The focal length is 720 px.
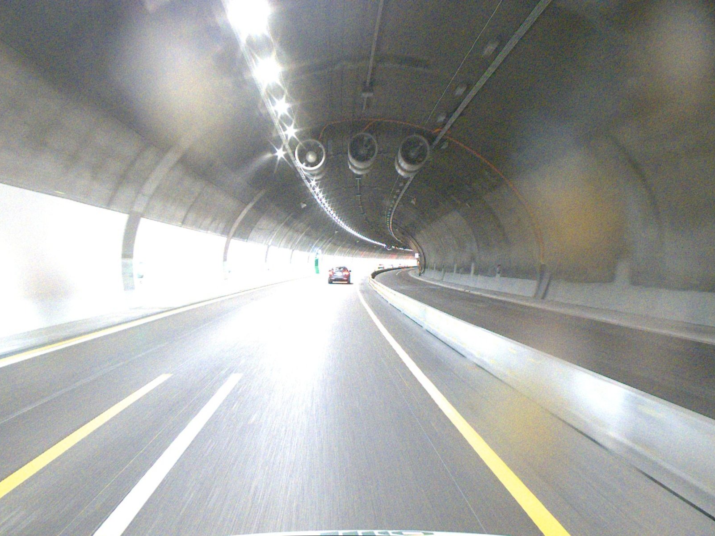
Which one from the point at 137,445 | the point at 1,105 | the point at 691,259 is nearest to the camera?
the point at 137,445

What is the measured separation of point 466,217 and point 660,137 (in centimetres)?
3167

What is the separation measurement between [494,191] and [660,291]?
17.2 m

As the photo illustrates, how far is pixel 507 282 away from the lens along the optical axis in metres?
41.4

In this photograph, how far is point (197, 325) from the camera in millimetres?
17780

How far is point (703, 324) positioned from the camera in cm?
1808

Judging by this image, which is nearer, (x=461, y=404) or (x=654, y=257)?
(x=461, y=404)

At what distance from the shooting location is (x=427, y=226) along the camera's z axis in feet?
243

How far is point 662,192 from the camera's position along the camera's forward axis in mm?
21173

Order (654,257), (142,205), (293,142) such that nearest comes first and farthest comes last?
(654,257) → (142,205) → (293,142)

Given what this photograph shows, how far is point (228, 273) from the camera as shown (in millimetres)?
45075

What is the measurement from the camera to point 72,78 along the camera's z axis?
14.6 m

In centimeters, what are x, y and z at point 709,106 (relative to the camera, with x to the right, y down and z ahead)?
(803, -351, 1667)

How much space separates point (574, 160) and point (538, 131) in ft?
5.41

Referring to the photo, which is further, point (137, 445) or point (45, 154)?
point (45, 154)

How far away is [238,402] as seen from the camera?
8041 mm

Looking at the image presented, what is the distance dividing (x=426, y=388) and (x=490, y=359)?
2.05m

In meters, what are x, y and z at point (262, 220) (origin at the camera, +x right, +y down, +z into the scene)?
(-7.01, -3.35, 52.96)

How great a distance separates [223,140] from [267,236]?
108ft

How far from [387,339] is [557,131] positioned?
13.0 m

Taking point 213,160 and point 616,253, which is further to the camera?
point 213,160

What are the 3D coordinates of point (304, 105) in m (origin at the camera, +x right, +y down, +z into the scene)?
(-2.16, -6.35, 29.52)

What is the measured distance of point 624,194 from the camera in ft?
77.8
